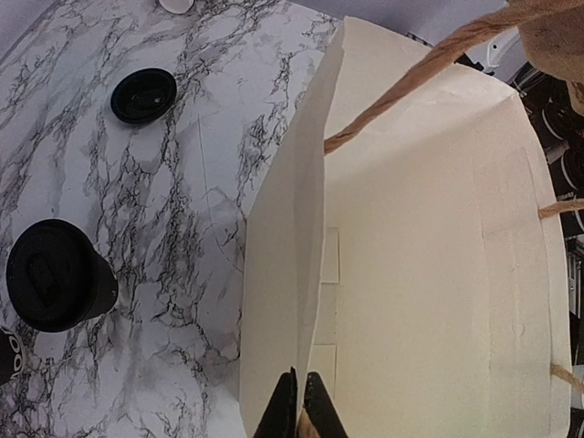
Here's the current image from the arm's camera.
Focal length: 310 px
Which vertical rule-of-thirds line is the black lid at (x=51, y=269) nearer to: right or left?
left
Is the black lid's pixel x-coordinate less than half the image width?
yes
